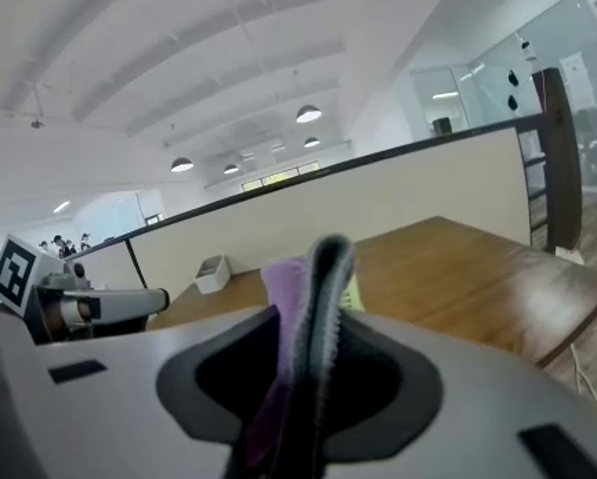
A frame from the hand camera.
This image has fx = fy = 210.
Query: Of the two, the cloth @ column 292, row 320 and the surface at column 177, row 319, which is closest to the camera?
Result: The cloth @ column 292, row 320
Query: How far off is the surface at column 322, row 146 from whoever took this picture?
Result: 551.6 cm
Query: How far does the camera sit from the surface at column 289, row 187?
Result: 70.3 cm
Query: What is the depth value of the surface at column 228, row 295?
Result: 64.0 cm
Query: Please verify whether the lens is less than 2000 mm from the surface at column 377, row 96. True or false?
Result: False
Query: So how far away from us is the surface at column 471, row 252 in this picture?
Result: 39.8 cm
